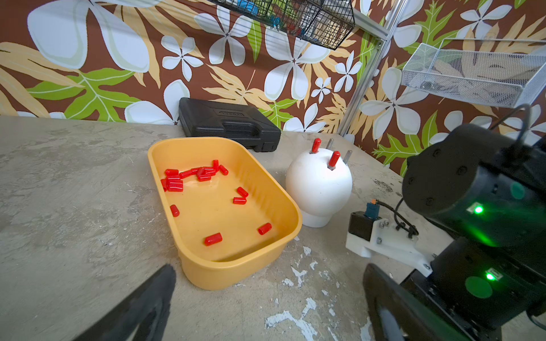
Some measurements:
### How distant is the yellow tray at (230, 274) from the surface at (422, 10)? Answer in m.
around 0.945 metres

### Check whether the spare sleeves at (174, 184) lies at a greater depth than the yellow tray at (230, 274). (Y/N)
Y

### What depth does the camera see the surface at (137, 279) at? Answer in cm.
around 20.8 centimetres

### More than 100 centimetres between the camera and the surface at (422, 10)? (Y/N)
N

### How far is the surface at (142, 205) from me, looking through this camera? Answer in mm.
around 285 millimetres

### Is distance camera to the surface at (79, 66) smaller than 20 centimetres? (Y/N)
N

